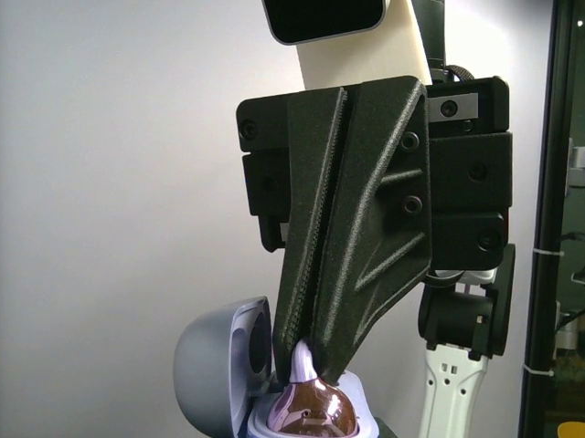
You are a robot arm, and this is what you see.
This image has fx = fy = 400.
Operator: Is the point at (14, 317) more than 140 centimetres from where the picture was taken? True or false?
Robot: False.
Operator: Say which is nearer to the lens: the point at (387, 84) or the point at (12, 98). Answer in a sentence.
Robot: Between the point at (12, 98) and the point at (387, 84), the nearer to the camera turns out to be the point at (387, 84).
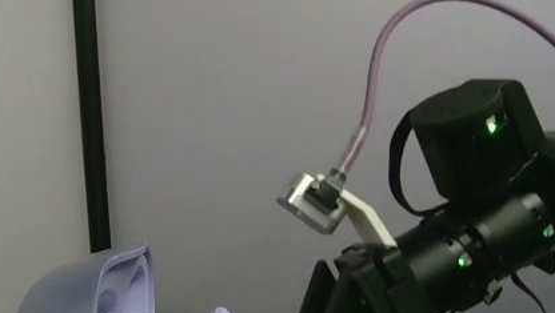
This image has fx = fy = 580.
Operator: Is the point at (40, 71) more than 60 centimetres from where the picture was taken? True or false?
Robot: True.
Operator: Say which is nearer to the lens: the point at (375, 239) or the point at (228, 164). Answer in a sentence.
Robot: Between the point at (228, 164) and the point at (375, 239), the nearer to the camera turns out to be the point at (375, 239).
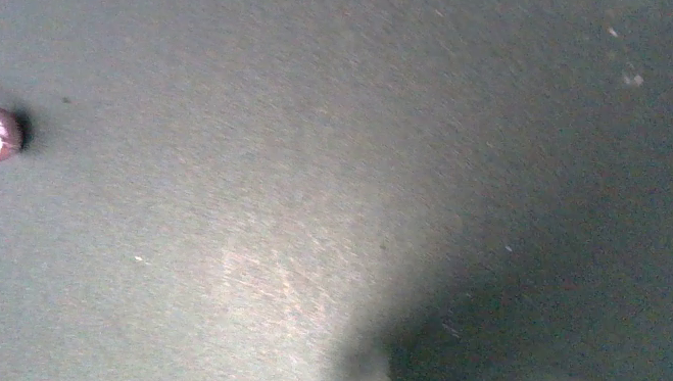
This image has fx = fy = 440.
Operator: Is the point at (323, 168) more than 5 centimetres from where the picture was taken? True or false?
Robot: True.
Operator: Say which is nearer to the lens: the point at (343, 142) or the point at (3, 284). Answer in a sentence.
Robot: Between the point at (3, 284) and the point at (343, 142), the nearer to the camera turns out to be the point at (343, 142).
